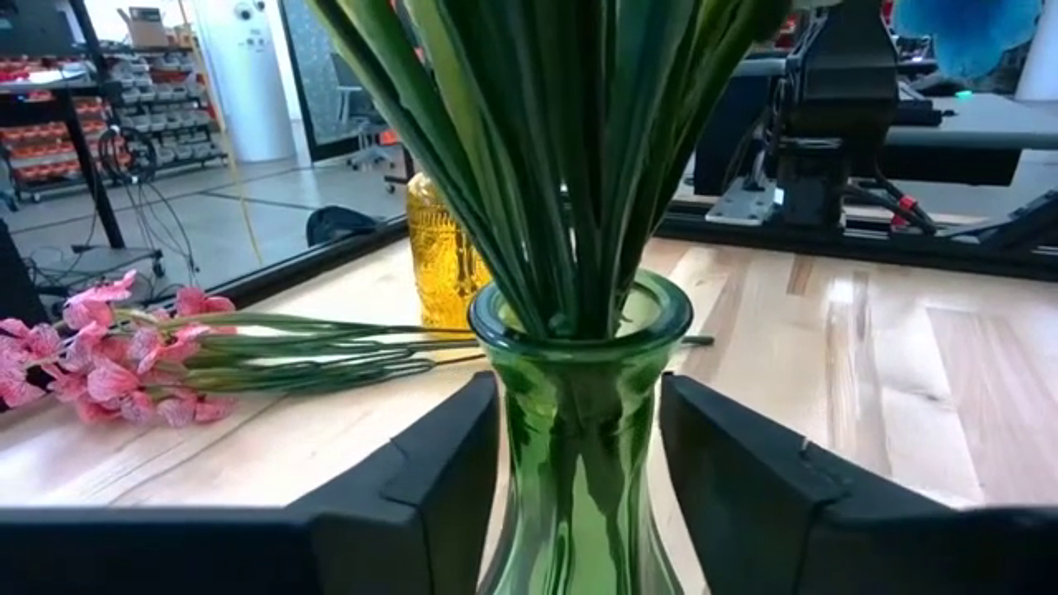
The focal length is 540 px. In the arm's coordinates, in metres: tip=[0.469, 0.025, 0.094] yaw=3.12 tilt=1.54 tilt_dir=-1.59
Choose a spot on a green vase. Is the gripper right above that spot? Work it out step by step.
Green vase: pixel (579, 547)
Spot straight below the gripper: below the picture
Gap right in the picture ≈ -0.002 m
Gap up in the picture ≈ -0.021 m (as if seen from straight overhead; perspective puts the point's pixel above the landing spot)
Picture right, in the arm's axes = (cos(yaw), sin(yaw)) = (cos(3.12), sin(3.12)) = (-1.000, 0.022)
Picture up, in the arm's axes = (-sin(yaw), cos(yaw)) = (-0.022, -1.000)
Move = gap right · picture right + gap up · picture up = -0.002 · (-1.000, 0.022) + (-0.021) · (-0.022, -1.000) = (0.002, 0.021) m
Goal = tip + move = (0.469, 0.025) + (0.002, 0.021) = (0.471, 0.046) m
Distance to move = √(0.002² + 0.021²) = 0.021 m
Lined up (within 0.02 m)? 0.021 ≥ 0.02, so no
